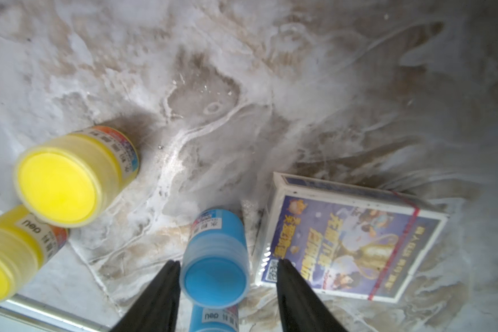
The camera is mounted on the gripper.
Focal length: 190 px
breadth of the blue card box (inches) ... 2.4
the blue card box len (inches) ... 3.6
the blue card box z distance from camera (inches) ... 4.0
